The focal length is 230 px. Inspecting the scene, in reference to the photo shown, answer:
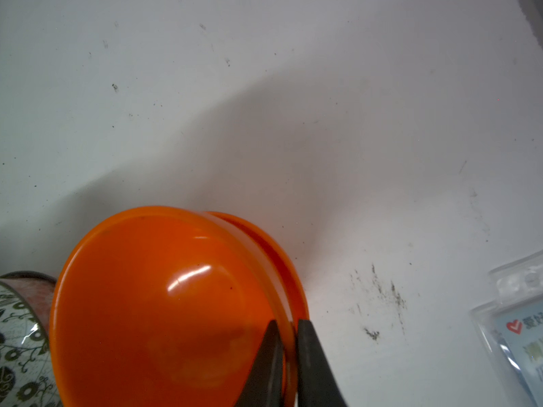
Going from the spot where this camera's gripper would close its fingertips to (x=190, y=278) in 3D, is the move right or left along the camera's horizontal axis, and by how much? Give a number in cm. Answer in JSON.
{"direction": "left", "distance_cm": 5.2}

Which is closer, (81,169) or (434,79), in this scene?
(434,79)

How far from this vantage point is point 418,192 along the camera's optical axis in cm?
15.0

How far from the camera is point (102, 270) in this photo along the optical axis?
0.119 meters

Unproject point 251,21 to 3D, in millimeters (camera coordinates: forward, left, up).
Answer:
(180, 15, 133)

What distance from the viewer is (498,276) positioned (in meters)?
0.139

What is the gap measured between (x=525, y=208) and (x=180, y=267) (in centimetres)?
21.6

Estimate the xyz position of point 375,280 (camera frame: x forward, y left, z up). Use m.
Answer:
(0.156, -0.074, -0.050)

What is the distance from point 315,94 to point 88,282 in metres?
0.173

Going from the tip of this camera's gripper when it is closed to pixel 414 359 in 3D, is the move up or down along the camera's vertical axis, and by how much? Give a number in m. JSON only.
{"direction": "down", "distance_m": 0.049}

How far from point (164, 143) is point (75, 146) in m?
0.088

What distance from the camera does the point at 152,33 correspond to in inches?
7.85

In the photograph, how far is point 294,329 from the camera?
0.081 metres

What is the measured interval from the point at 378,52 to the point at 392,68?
1.5 cm

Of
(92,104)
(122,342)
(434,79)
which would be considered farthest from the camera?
(92,104)

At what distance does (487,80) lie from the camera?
0.466 feet

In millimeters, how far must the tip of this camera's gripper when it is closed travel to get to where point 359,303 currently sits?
86

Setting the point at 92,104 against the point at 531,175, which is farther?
the point at 92,104

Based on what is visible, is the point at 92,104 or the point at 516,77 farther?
the point at 92,104

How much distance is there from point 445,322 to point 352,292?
62 millimetres

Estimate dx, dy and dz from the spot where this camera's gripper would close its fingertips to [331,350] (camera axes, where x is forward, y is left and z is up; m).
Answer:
(0.068, -0.037, -0.049)

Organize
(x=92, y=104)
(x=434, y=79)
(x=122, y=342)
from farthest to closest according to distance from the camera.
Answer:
(x=92, y=104)
(x=434, y=79)
(x=122, y=342)

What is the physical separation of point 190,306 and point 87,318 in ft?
0.155

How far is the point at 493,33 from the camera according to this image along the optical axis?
142mm

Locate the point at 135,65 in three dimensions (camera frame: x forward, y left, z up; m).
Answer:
(0.203, 0.116, 0.110)

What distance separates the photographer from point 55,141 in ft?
0.720

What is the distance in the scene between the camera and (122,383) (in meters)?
0.122
